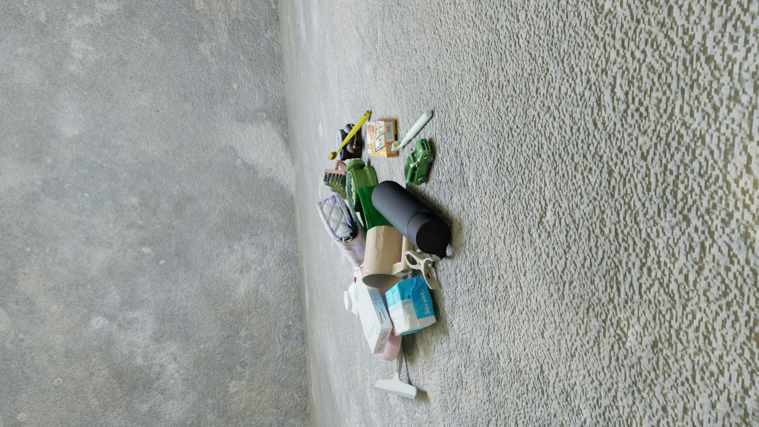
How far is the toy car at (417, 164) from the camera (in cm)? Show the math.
Edge pixels: (426, 138), (411, 184)
Real size across the view ≈ 8.1 cm
Apparent size = √((426 − 411)² + (184 − 138)²) = 48 px
Focal length ≈ 540 px
Distance = focal length × real size ÷ apparent size = 540 × 8.1 ÷ 48 = 91.1 cm
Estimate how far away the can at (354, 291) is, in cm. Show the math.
Edge pixels: (356, 266), (354, 314)
Real size across the view ≈ 12.2 cm
Apparent size = √((356 − 354)² + (314 − 266)²) = 48 px
Distance = focal length × real size ÷ apparent size = 540 × 12.2 ÷ 48 = 137.2 cm
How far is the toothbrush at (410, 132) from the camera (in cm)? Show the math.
Edge pixels: (432, 111), (392, 152)
Real size across the view ≈ 10.2 cm
Apparent size = √((432 − 392)² + (152 − 111)²) = 57 px
Distance = focal length × real size ÷ apparent size = 540 × 10.2 ÷ 57 = 96.6 cm
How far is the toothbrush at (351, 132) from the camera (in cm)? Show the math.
Edge pixels: (370, 111), (329, 159)
Real size across the view ≈ 15.5 cm
Apparent size = √((370 − 329)² + (159 − 111)²) = 63 px
Distance = focal length × real size ÷ apparent size = 540 × 15.5 ÷ 63 = 132.9 cm
